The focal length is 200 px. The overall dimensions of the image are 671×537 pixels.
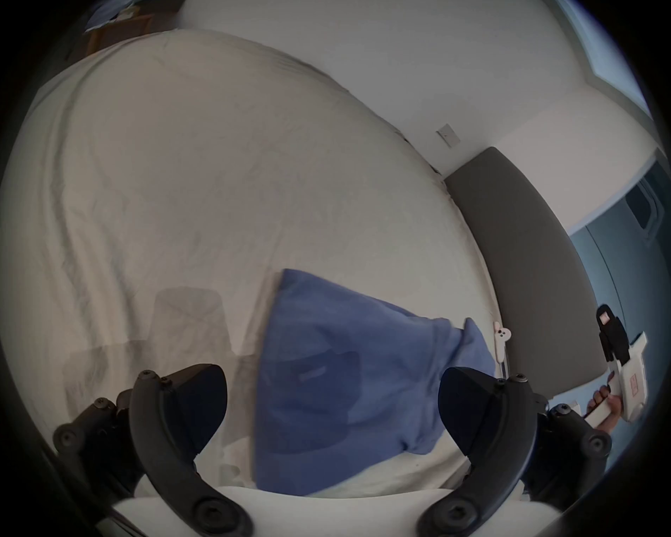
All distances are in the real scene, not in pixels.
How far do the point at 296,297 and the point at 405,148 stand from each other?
102.4 cm

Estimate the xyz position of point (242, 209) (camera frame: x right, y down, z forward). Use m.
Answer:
(-0.084, -0.054, 0.165)

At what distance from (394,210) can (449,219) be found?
50.2cm

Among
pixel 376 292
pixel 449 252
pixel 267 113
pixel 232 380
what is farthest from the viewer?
pixel 449 252

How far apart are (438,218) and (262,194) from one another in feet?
1.944

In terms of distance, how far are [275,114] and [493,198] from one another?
1.201 meters

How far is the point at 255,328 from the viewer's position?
0.132 m

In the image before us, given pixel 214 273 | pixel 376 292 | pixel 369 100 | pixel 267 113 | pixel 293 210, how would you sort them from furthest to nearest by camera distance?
pixel 369 100 > pixel 267 113 > pixel 376 292 > pixel 293 210 > pixel 214 273

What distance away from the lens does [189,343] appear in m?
0.099

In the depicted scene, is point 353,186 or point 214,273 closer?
point 214,273

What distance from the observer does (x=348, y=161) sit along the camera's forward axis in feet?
1.127

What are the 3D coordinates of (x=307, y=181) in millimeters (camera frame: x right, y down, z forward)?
(-36, -112, 240)

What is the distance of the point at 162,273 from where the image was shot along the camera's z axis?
0.103 m

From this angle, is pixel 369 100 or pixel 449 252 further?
pixel 369 100

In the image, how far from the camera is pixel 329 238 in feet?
0.716

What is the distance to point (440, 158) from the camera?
1.164m

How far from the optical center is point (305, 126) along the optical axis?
314mm

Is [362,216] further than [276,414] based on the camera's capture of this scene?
Yes

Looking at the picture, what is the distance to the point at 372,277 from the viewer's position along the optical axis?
0.237m

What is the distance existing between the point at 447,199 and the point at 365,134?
2.191 feet

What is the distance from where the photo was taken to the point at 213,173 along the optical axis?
0.158 m

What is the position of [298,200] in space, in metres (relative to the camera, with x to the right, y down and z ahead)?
(-0.041, -0.077, 0.214)

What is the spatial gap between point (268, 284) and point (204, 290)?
0.163ft
